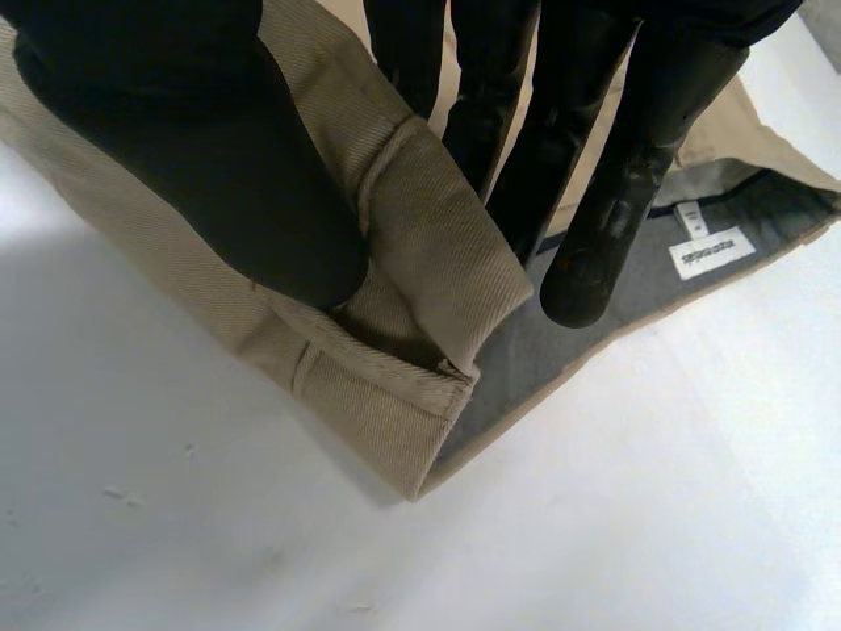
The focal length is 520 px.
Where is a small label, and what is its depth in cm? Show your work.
Position in the image: (697, 257)
Opposite edges: (708, 237), (718, 267)
Span in pixels = sqrt((718 - 708)**2 + (267 - 237)**2) = 32 px
Real span ~ 1.6 cm
Distance = focal length * real span / span in pixels = 520 * 1.6 / 32 = 26.0 cm
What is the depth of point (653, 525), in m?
0.182
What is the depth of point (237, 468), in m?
0.124
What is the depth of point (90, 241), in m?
0.125
